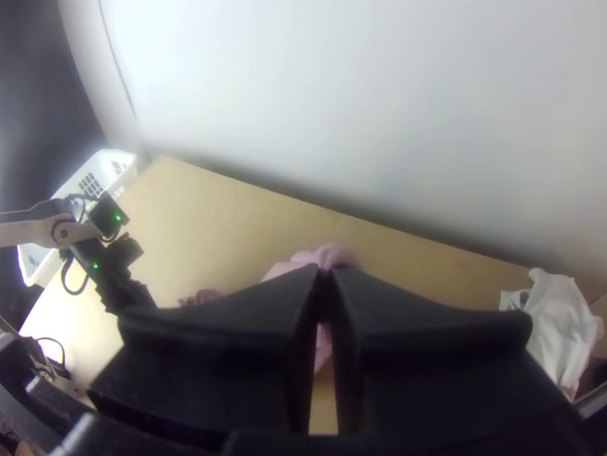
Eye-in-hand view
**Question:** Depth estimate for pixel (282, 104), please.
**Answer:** It's about 24.5 in away.

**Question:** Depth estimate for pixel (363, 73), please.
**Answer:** It's about 18.6 in away.

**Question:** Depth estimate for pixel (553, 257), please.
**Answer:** It's about 21.5 in away.

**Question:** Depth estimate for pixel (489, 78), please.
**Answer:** It's about 14.1 in away.

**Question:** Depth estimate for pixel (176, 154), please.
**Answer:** It's about 41.0 in away.

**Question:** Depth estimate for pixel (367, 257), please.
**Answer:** It's about 21.9 in away.

